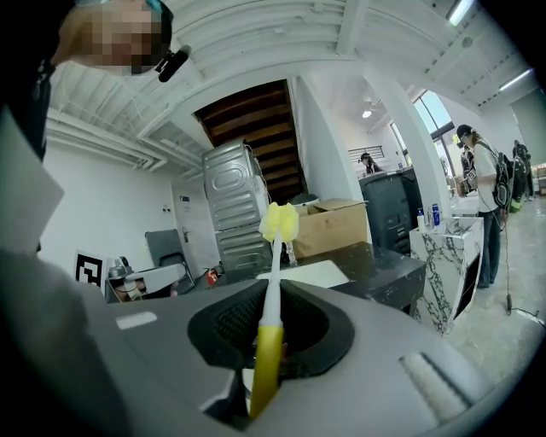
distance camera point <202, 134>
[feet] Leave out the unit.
5.1
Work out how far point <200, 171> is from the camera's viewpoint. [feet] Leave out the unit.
8.6
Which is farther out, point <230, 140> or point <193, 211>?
point <193, 211>
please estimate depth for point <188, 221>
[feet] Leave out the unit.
8.4
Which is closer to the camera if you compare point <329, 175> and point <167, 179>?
point <329, 175>
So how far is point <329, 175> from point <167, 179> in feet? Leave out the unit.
9.7
